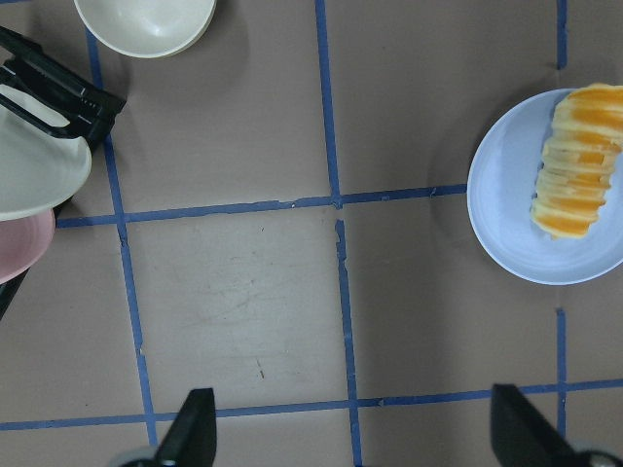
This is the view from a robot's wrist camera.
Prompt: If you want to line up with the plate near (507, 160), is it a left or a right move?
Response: Right, I think.

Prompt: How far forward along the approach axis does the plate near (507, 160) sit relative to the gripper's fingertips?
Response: Approx. 33.0 cm.

